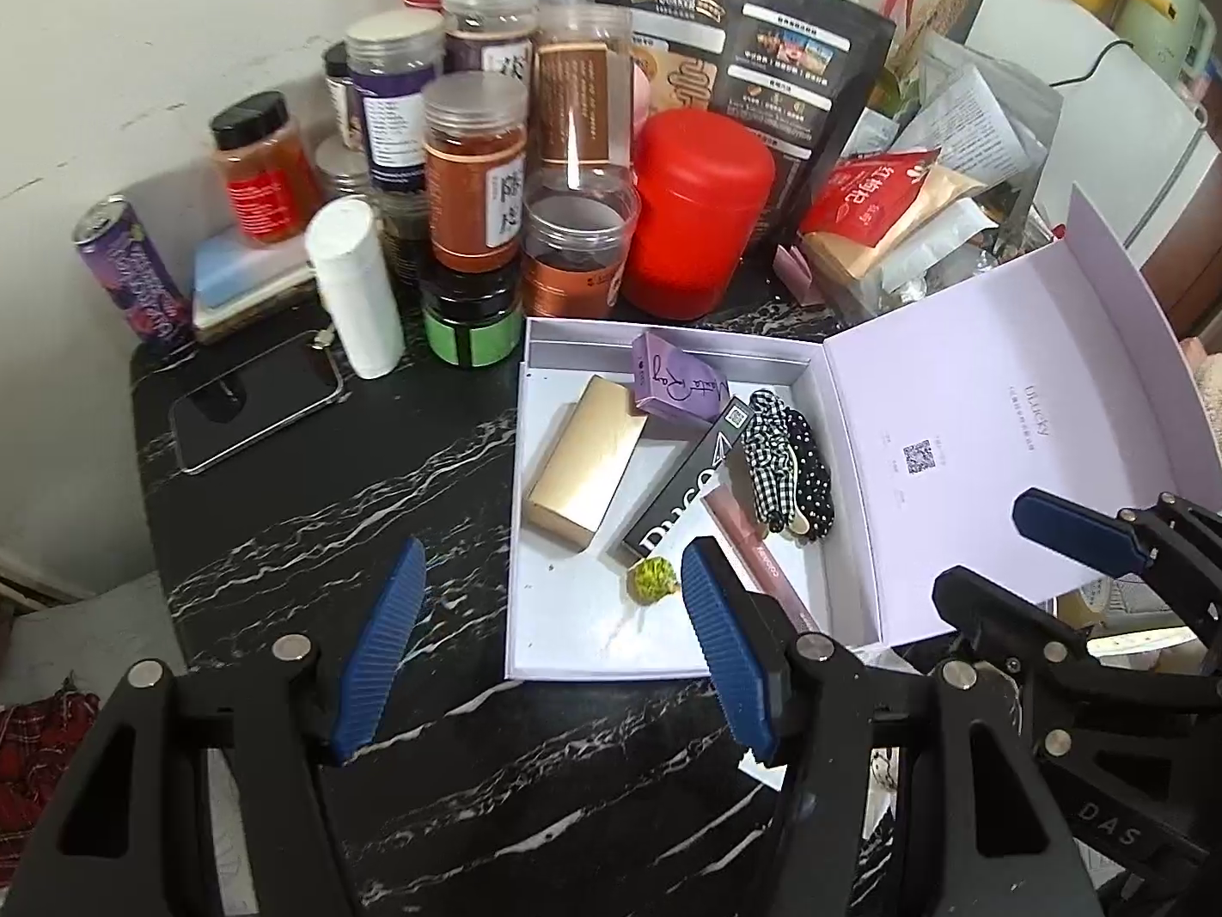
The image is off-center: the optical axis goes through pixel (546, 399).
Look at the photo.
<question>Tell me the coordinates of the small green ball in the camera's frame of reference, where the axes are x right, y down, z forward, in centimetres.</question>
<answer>6.2, 10.4, 29.5</answer>
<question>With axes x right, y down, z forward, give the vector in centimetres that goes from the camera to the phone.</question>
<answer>-22.3, 0.4, 35.6</answer>
